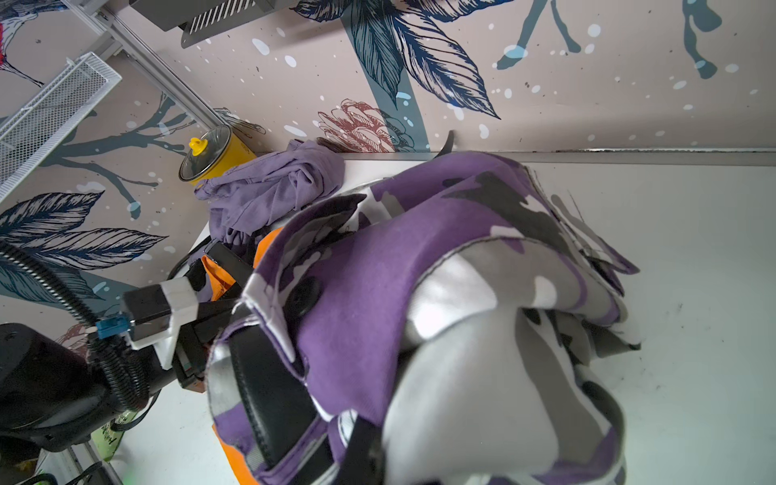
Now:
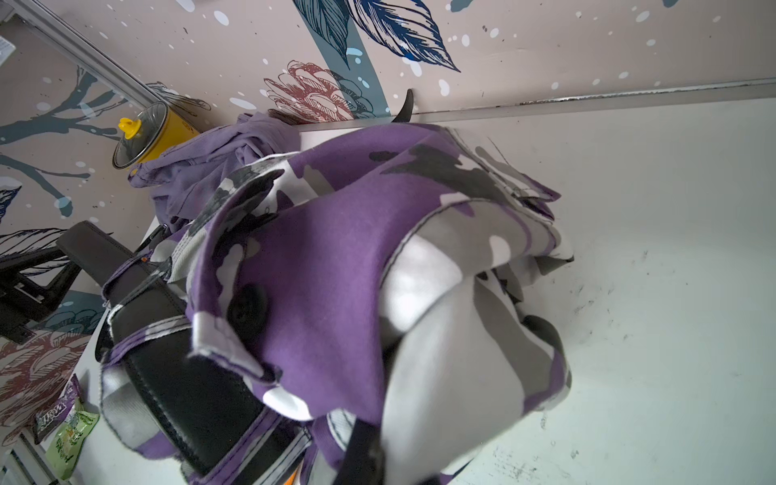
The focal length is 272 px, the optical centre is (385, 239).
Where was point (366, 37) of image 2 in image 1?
[416, 85]
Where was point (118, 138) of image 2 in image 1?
[185, 154]
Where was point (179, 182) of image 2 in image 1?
[237, 198]
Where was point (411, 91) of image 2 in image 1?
[452, 132]
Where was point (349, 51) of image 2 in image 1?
[399, 95]
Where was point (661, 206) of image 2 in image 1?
[697, 262]
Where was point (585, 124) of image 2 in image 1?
[621, 176]
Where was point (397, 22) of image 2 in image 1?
[446, 75]
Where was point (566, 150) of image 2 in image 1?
[601, 199]
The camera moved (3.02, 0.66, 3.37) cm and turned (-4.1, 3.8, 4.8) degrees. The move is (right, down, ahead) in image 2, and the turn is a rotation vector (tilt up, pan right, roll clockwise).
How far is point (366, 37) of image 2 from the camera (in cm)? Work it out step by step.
In image 1: (416, 85)
Lens distortion: small, but non-square pixels can throw off triangulation
Depth by eye ~ 42.6 cm
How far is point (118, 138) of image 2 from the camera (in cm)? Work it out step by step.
In image 1: (185, 154)
Lens distortion: small
Without the rotation = (185, 154) rotated by (4.1, -3.8, -4.8) degrees = (142, 146)
Shift in x = 142 - 118 = 24 px
Pixels from centre = 142 - 385 = -243 px
Depth = (focal length * move right - pixels from centre * move ahead) / shift = (272 * 3.02 - (-243) * 3.37) / 24 = (821.44 - (-818.91)) / 24 = 1640.35 / 24 = 68.3 cm
